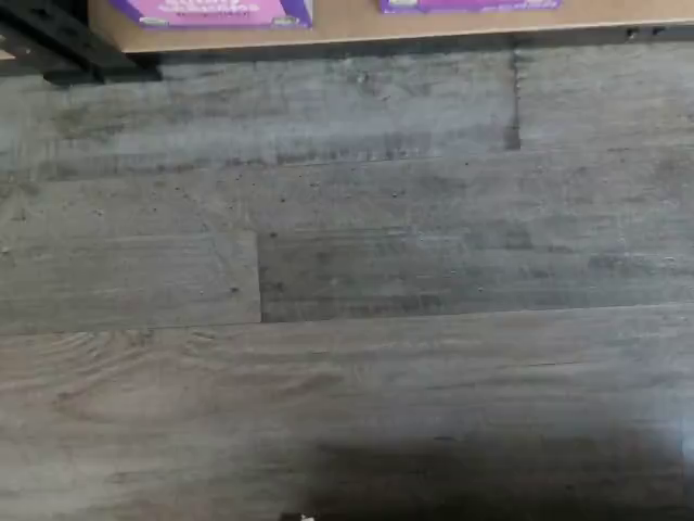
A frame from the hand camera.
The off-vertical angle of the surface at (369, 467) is 90°.
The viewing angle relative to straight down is 5°.
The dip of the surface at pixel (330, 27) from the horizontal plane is 5°.
